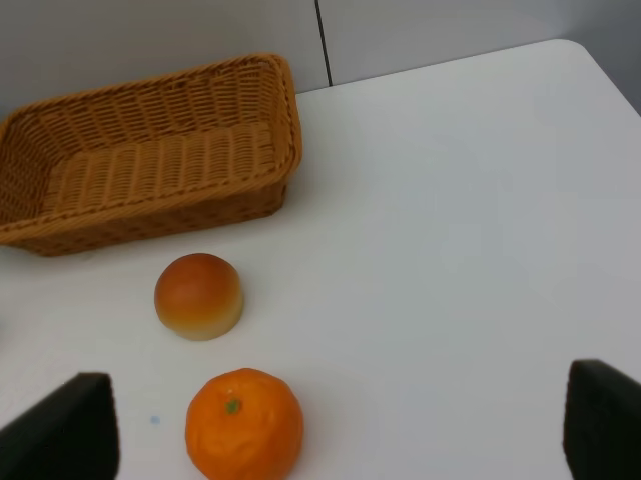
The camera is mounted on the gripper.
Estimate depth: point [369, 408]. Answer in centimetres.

40.2 centimetres from the camera.

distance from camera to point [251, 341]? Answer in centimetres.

I'd say 45.2 centimetres.

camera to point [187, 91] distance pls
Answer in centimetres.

Its depth is about 59.1 centimetres.

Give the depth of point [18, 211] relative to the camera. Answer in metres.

About 0.556 metres from the camera.

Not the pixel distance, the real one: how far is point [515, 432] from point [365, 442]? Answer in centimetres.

About 9.3 centimetres apart.

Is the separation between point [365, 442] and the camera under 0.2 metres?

No

